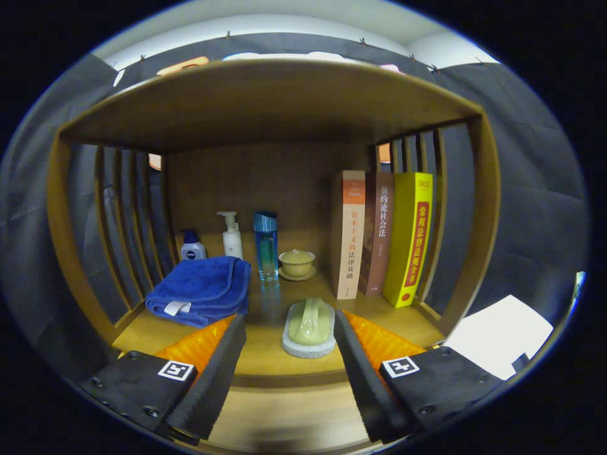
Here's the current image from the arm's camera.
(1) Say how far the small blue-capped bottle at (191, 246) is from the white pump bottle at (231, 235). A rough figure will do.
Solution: roughly 0.11 meters
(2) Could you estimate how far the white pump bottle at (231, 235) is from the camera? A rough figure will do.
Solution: roughly 0.46 meters
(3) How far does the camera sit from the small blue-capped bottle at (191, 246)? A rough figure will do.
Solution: roughly 0.45 meters
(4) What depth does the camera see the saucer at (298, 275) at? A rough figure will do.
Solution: roughly 0.47 meters
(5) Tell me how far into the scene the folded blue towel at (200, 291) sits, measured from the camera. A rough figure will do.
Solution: roughly 0.31 meters
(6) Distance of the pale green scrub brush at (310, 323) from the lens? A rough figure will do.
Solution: roughly 0.25 meters
